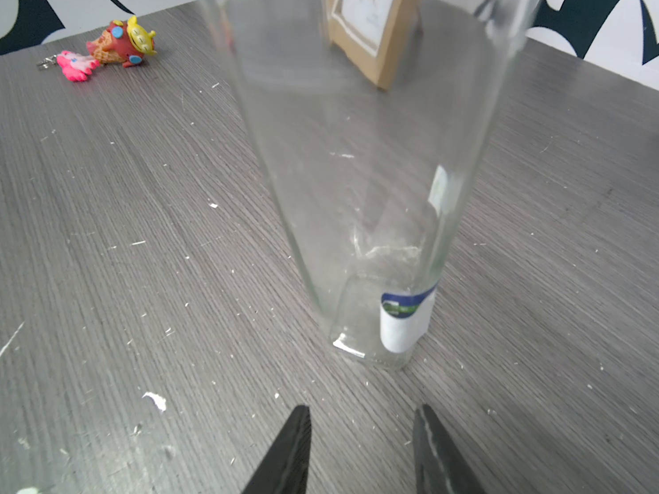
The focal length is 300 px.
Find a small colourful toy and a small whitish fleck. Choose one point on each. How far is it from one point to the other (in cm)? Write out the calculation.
Small colourful toy: at (124, 41), depth ≈ 35.2 cm
Small whitish fleck: at (157, 398), depth ≈ 16.3 cm
Offset across the image ≈ 35.1 cm
Depth offset = 35.2 − 16.3 = 18.9 cm
Straight-line distance = √(offset across the image² + depth offset²) = √(35.1² + 18.9²) = 39.9 cm
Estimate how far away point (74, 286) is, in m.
0.20
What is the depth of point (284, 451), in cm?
7.6
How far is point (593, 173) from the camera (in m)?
0.26
